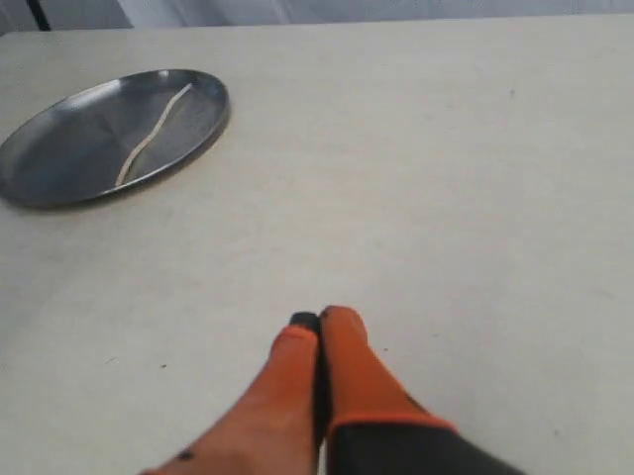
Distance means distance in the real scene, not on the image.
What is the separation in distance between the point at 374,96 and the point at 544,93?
0.162 meters

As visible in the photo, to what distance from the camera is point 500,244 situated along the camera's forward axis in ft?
1.102

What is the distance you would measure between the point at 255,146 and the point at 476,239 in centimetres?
24.1

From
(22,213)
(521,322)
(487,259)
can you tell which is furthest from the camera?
(22,213)

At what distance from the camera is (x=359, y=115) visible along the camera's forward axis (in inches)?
19.54

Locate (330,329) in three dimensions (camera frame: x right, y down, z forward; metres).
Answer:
(0.003, 0.024, 0.104)

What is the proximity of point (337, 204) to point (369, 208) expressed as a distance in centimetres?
2.7

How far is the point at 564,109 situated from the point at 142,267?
1.264 feet

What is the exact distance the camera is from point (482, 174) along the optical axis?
0.392m

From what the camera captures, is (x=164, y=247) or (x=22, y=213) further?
(x=22, y=213)

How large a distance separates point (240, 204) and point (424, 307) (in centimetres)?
18.8

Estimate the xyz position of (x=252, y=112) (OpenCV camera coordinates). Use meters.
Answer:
(-0.070, -0.116, 0.543)

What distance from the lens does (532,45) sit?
535 millimetres

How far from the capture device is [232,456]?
63 mm

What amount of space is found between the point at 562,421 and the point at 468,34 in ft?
1.546

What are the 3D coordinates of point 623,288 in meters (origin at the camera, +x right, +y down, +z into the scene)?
(0.184, 0.043, 0.294)

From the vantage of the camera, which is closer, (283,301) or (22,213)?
(283,301)

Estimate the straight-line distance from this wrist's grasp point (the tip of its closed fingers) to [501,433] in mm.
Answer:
172

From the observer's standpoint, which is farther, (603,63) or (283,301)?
(603,63)

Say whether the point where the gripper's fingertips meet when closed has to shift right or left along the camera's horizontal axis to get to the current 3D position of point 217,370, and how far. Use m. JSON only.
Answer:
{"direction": "left", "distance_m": 0.062}

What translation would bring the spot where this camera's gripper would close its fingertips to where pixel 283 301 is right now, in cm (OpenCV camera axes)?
(-2.3, 2.5, 21.4)

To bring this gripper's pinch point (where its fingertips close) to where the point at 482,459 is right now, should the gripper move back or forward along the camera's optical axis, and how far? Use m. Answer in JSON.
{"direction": "back", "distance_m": 0.060}

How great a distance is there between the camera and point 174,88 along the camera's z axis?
617 millimetres

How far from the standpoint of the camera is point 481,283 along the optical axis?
1.035ft

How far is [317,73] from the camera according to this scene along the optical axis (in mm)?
583

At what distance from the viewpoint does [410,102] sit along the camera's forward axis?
0.496m

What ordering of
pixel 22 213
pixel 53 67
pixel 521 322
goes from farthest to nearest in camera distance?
pixel 53 67 → pixel 22 213 → pixel 521 322
